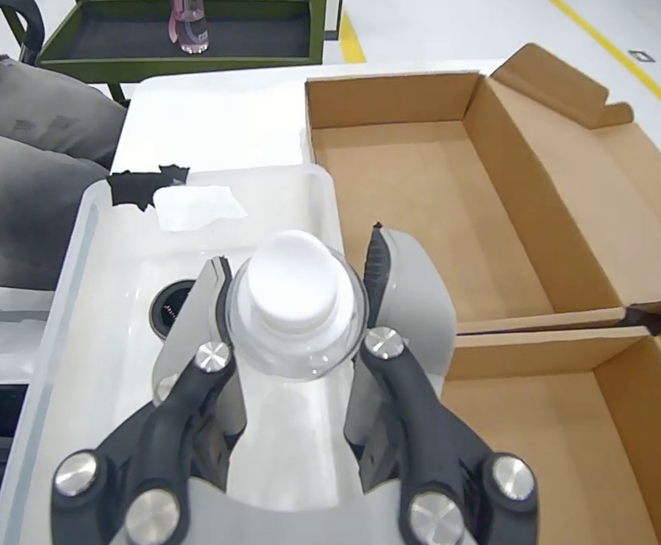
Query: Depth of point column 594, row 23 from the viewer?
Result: Its depth is about 209.1 centimeters.
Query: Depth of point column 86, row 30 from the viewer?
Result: Its depth is about 94.8 centimeters.
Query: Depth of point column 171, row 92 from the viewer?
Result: Its depth is about 51.8 centimeters.
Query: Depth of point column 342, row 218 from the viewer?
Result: Its depth is about 40.2 centimeters.
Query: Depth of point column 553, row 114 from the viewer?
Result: Its depth is about 47.9 centimeters.
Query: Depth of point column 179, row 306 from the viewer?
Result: Its depth is about 28.8 centimeters.
